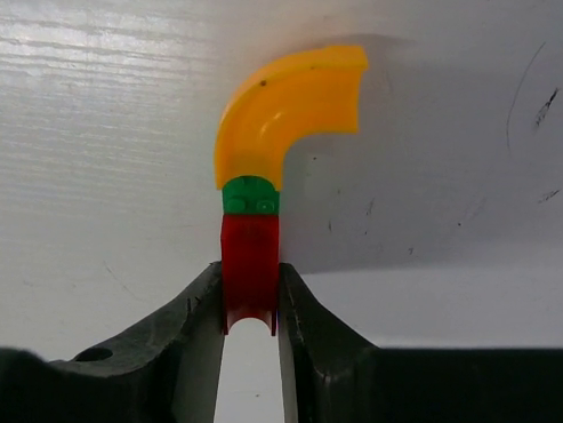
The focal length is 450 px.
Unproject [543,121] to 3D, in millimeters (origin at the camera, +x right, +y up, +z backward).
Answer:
(67, 23, -116)

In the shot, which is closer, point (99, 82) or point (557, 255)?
point (99, 82)

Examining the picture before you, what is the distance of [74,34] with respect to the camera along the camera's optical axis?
0.10 m

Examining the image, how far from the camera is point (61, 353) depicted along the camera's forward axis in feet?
0.61

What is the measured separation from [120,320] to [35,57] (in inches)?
4.04

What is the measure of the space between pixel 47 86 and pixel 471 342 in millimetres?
169

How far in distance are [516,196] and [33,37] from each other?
5.30 inches

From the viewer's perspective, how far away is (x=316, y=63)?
0.10 meters

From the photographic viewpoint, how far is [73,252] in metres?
0.15

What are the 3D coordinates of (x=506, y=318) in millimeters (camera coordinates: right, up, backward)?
(82, -39, -165)

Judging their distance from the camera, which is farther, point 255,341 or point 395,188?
point 255,341

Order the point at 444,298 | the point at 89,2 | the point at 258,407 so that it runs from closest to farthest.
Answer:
the point at 89,2, the point at 444,298, the point at 258,407

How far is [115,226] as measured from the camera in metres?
0.14

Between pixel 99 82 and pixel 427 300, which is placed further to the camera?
pixel 427 300

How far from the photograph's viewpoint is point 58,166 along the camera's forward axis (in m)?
0.13

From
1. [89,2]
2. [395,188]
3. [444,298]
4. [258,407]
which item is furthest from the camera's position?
[258,407]

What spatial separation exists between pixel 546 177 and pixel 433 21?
58mm

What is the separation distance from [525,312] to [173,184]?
5.19 inches

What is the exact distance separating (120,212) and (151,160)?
23 mm

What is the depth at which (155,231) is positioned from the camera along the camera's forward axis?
0.467 ft

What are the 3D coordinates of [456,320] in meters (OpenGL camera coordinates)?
(0.064, -0.040, -0.166)

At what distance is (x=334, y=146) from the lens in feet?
0.40

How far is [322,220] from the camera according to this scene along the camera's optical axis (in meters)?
0.14
